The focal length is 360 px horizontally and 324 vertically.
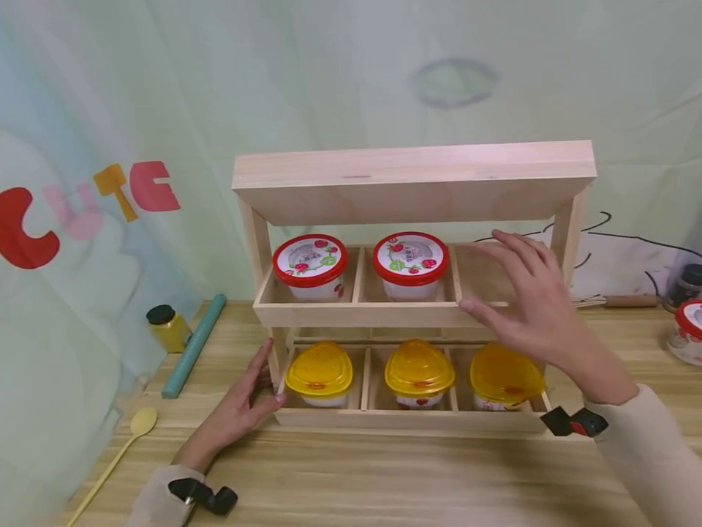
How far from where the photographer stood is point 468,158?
1.263ft

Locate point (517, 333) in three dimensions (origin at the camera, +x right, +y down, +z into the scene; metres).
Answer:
(0.169, 0.079, 0.354)

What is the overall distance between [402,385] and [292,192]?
31.3 cm

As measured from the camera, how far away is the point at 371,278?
0.523 meters

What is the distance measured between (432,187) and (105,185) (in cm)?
46.8

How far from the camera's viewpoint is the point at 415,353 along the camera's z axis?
0.504 metres

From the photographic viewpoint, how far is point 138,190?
0.613 metres

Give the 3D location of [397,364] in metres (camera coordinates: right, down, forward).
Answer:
(0.065, 0.155, 0.494)

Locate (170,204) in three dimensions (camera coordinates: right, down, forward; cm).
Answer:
(-31.2, -11.3, 63.7)

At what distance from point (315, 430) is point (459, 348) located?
0.261 m

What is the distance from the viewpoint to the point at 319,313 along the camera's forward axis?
0.456 m

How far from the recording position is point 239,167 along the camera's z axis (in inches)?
16.21

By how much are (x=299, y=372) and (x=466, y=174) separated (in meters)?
0.361

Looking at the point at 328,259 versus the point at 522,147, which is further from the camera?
the point at 328,259

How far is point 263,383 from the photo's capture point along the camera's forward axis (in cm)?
60.9

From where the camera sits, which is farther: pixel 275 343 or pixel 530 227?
pixel 530 227

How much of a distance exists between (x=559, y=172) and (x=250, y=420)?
0.513 meters

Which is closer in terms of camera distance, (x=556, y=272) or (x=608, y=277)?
(x=556, y=272)

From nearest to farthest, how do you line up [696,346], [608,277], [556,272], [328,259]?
[556,272] < [328,259] < [696,346] < [608,277]

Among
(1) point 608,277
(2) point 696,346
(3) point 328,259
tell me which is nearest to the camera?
(3) point 328,259

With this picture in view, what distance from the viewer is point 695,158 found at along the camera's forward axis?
48.6 cm

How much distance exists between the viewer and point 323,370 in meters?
0.502

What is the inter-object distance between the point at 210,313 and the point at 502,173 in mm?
610
